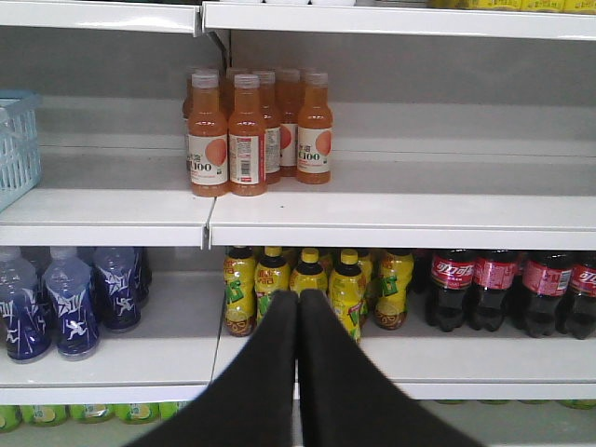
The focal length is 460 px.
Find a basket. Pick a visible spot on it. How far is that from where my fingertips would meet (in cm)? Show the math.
Where the fingertips would meet: pixel (297, 324), depth: about 12.0 cm
Basket: pixel (20, 149), depth: about 72.6 cm
Ahead = object depth - fingertip depth = 72.6 - 12.0 = 60.6 cm
Right of the fingertips: about -43.2 cm
Down from the fingertips: about -12.4 cm
Distance = sqrt(ahead^2 + right^2 + down^2) = sqrt(60.6^2 + (-43.2)^2 + (-12.4)^2) = 75.4 cm
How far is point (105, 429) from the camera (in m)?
1.01
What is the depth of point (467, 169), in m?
0.97
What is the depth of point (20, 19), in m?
0.55
